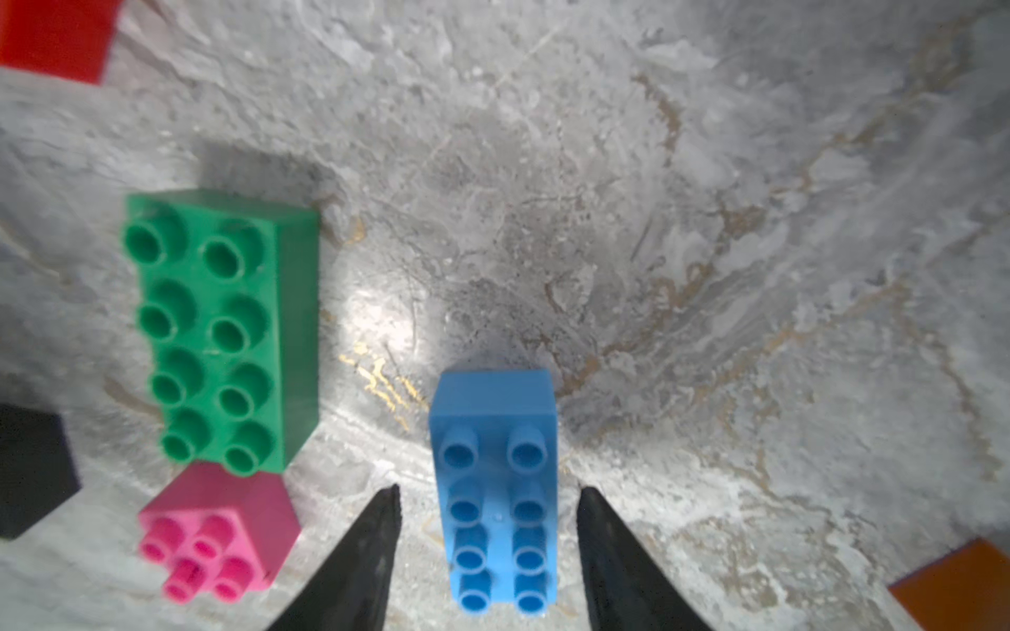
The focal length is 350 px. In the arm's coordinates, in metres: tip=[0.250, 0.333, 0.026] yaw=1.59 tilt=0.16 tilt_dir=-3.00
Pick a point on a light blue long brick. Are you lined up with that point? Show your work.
Light blue long brick: pixel (495, 523)
Going straight down, the gripper lands at: (492, 510)
Error right in the image ≈ 0.001 m
Error up in the image ≈ 0.001 m
Image right, in the arm's axes = (cos(yaw), sin(yaw)) = (cos(1.59), sin(1.59)) = (-0.019, 1.000)
Image up, in the arm's axes = (-sin(yaw), cos(yaw)) = (-1.000, -0.019)
Move = error right × image right + error up × image up = 0.001 × (-0.019, 1.000) + 0.001 × (-1.000, -0.019) = (-0.001, 0.001) m
Target = tip + move = (0.250, 0.333) + (-0.001, 0.001) = (0.249, 0.334) m
Distance to move = √((-0.001)² + 0.001²) = 0.001 m
Lined up (within 0.02 m)? 0.001 < 0.02, so yes
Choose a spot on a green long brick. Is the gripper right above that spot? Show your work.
Green long brick: pixel (218, 328)
Going straight down, the gripper lands at: (492, 510)
Error right in the image ≈ -0.061 m
Error up in the image ≈ 0.049 m
Image right, in the arm's axes = (cos(yaw), sin(yaw)) = (cos(1.59), sin(1.59)) = (-0.019, 1.000)
Image up, in the arm's axes = (-sin(yaw), cos(yaw)) = (-1.000, -0.019)
Move = error right × image right + error up × image up = -0.061 × (-0.019, 1.000) + 0.049 × (-1.000, -0.019) = (-0.048, -0.062) m
Target = tip + move = (0.250, 0.333) + (-0.048, -0.062) = (0.202, 0.271) m
Distance to move = √((-0.048)² + (-0.062)²) = 0.078 m
Lined up (within 0.02 m)? 0.078 ≥ 0.02, so no
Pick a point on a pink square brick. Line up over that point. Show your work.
Pink square brick: pixel (218, 529)
Going straight down, the gripper lands at: (492, 510)
Error right in the image ≈ -0.078 m
Error up in the image ≈ -0.010 m
Image right, in the arm's axes = (cos(yaw), sin(yaw)) = (cos(1.59), sin(1.59)) = (-0.019, 1.000)
Image up, in the arm's axes = (-sin(yaw), cos(yaw)) = (-1.000, -0.019)
Move = error right × image right + error up × image up = -0.078 × (-0.019, 1.000) + (-0.010) × (-1.000, -0.019) = (0.011, -0.078) m
Target = tip + move = (0.250, 0.333) + (0.011, -0.078) = (0.261, 0.255) m
Distance to move = √(0.011² + (-0.078)²) = 0.079 m
Already lined up (within 0.02 m)? 0.079 ≥ 0.02, so no
